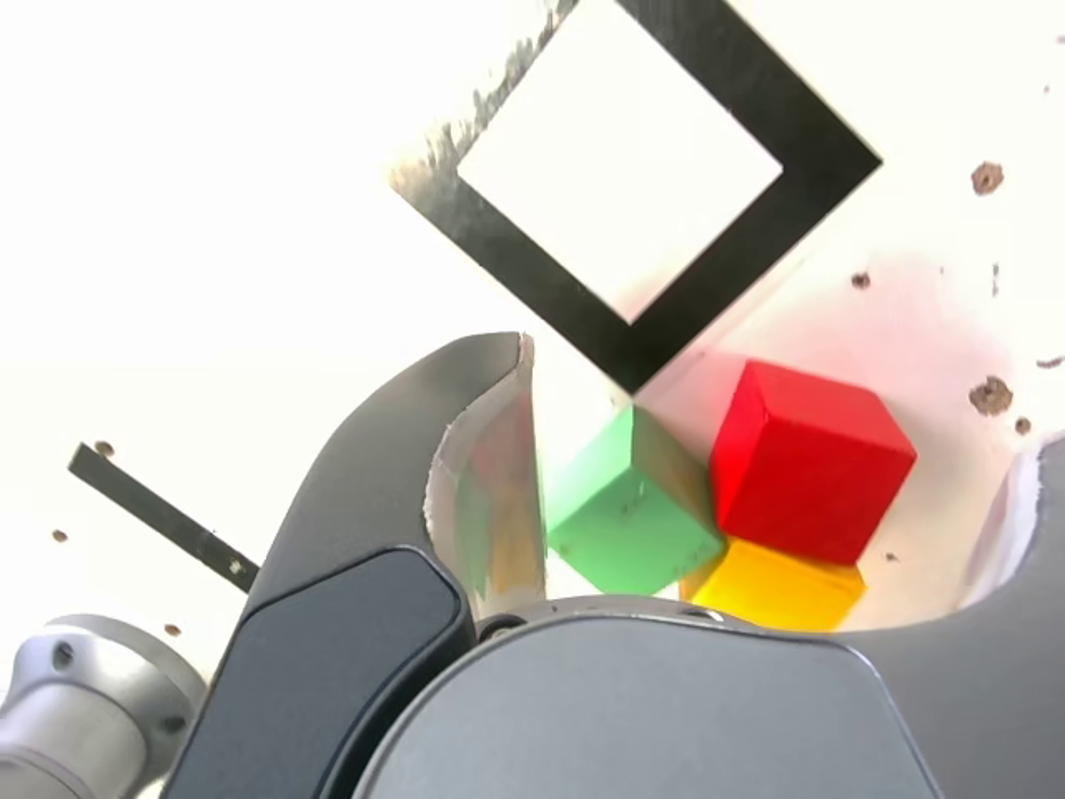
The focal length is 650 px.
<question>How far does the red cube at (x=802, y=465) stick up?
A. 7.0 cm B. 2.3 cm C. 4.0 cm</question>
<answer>C.</answer>
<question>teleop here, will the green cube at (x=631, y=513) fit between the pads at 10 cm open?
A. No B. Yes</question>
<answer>B.</answer>
